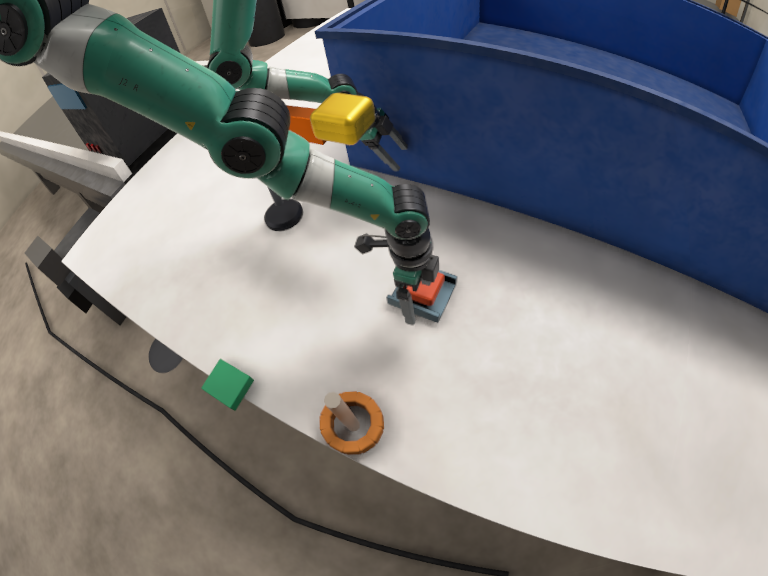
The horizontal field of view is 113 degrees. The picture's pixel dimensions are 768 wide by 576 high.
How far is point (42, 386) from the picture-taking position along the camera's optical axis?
1674 mm

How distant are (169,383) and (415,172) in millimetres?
1486

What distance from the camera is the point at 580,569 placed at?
1.05 m

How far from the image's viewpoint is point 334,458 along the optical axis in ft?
4.61

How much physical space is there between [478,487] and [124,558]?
5.512 feet

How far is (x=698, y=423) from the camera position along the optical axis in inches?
23.89

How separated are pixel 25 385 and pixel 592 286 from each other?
2968mm

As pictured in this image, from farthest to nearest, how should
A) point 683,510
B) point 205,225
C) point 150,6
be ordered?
point 150,6, point 205,225, point 683,510

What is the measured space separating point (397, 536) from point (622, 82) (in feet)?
4.90

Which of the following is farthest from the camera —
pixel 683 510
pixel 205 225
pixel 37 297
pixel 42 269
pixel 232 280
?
pixel 37 297

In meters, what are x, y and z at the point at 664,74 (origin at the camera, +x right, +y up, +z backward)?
(1.313, 1.000, -1.300)

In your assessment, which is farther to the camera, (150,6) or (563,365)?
(150,6)

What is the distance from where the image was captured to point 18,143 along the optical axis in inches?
71.40

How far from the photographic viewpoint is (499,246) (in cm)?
89.8

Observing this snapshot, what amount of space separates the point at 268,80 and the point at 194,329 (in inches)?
23.22

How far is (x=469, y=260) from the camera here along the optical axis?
88.6cm

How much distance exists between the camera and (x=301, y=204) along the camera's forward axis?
1.04 metres

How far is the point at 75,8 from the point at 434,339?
79.8 cm

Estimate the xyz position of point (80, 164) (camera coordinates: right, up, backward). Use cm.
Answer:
(-143.8, 58.5, -139.2)

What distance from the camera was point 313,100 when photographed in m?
0.72

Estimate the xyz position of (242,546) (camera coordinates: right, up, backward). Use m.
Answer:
(-0.555, -1.014, -1.228)

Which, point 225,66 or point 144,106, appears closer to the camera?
point 144,106

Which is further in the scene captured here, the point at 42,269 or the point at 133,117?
the point at 42,269
